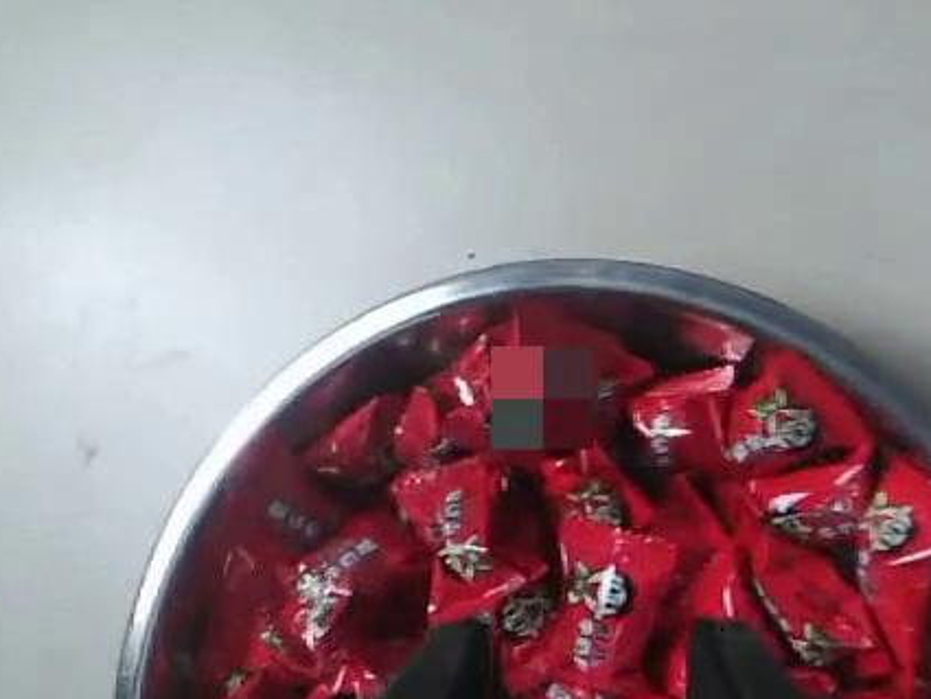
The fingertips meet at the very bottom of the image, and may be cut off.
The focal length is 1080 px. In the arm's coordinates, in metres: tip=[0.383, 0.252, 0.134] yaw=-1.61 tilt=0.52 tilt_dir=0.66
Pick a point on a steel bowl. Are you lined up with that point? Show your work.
Steel bowl: at (358, 362)
Spot straight below the gripper: (785, 573)
Error right in the picture ≈ -0.107 m
Error up in the picture ≈ 0.048 m
Picture right, in the arm's axes = (cos(yaw), sin(yaw)) = (cos(-1.61), sin(-1.61)) = (-0.039, -0.999)
Picture up, in the arm's axes = (-sin(yaw), cos(yaw)) = (0.999, -0.039)
Move = error right × picture right + error up × picture up = -0.107 × (-0.039, -0.999) + 0.048 × (0.999, -0.039) = (0.052, 0.105) m
New position = tip + move = (0.383, 0.252) + (0.052, 0.105) = (0.435, 0.357) m
Distance to move = √(0.052² + 0.105²) = 0.117 m
Lined up (within 0.02 m)? 0.117 ≥ 0.02, so no
